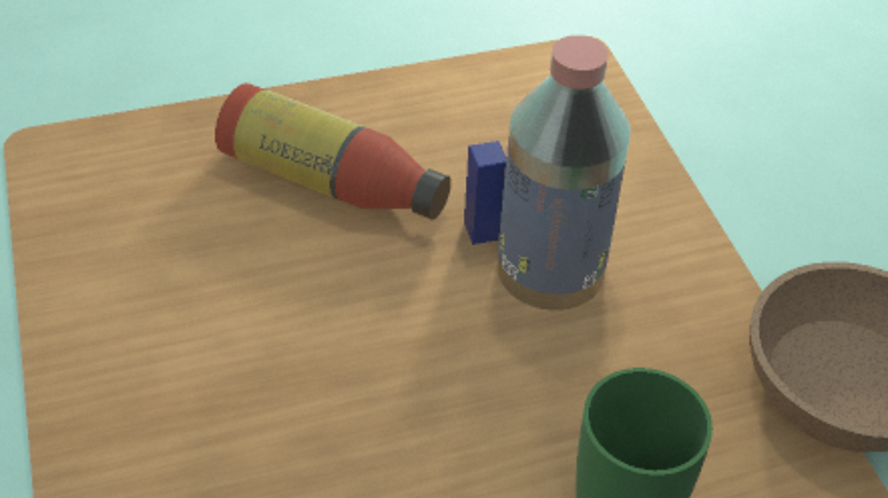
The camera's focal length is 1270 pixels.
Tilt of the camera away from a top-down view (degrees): 43
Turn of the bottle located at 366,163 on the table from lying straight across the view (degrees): 28
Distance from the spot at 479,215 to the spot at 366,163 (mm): 78
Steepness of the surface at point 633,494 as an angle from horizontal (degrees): 89
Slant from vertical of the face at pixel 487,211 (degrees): 0
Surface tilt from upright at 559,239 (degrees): 0
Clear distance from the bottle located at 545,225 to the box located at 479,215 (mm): 4
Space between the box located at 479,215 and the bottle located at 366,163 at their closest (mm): 13
